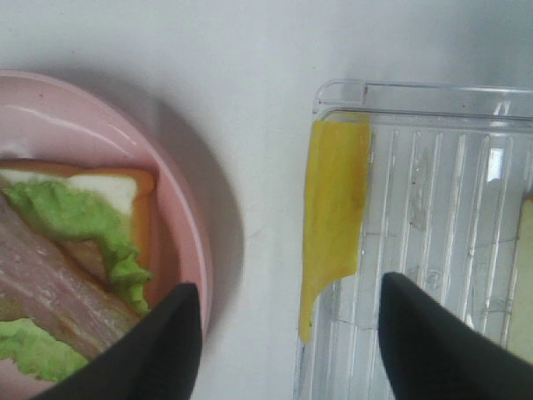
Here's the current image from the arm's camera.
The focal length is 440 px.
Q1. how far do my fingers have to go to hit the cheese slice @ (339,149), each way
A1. 2.7 cm to the right, then 2.3 cm up, then 8.3 cm forward

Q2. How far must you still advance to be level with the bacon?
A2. About 9.8 cm

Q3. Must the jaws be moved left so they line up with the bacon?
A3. Yes

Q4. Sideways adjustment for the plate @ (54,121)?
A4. 12.0 cm to the left

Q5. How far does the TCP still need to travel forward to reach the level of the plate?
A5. About 14.1 cm

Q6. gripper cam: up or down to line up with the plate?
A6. Up

